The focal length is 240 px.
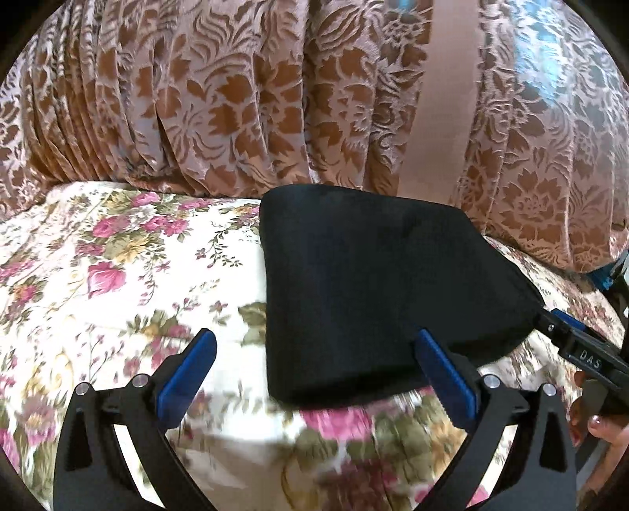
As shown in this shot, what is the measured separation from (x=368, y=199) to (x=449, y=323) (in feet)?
0.50

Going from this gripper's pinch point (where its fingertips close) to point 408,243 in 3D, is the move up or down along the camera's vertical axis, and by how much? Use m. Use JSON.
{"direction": "up", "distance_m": 0.053}

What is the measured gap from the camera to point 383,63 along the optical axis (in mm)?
286

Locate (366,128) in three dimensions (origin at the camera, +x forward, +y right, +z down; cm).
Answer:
(30.6, 7.8, -19.7)

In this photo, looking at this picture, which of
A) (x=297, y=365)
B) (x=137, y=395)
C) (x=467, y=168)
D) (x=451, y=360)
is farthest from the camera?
(x=467, y=168)

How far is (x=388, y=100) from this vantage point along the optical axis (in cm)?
33.2

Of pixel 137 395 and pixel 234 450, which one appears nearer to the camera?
pixel 137 395

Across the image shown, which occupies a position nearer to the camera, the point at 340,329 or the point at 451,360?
the point at 451,360

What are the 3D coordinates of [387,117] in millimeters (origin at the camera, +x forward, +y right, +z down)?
(353, 130, -256)

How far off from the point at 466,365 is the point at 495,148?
0.46 metres

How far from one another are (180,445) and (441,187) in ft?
1.54

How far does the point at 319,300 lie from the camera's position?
128mm

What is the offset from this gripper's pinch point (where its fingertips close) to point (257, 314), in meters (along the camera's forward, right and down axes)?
(0.057, -0.045, 0.006)

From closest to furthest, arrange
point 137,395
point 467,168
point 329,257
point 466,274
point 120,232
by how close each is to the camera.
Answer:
point 137,395
point 329,257
point 466,274
point 120,232
point 467,168

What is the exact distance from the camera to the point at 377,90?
32.0cm

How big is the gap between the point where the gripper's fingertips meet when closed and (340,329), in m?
0.02

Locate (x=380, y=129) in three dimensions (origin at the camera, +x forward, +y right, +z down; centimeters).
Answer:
(36.8, 11.9, -23.7)

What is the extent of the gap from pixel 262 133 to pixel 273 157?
0.05 meters

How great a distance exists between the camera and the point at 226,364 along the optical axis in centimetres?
14.6

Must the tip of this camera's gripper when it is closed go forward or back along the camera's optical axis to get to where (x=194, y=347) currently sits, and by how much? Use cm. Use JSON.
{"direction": "back", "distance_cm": 4.0}

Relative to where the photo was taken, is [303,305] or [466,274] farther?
[466,274]

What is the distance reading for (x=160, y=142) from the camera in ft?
0.99

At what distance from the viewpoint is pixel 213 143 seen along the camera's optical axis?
32.1 cm

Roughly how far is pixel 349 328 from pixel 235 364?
0.280 ft

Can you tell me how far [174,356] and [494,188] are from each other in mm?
569

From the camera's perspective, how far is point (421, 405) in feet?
0.46

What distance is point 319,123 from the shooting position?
333 millimetres
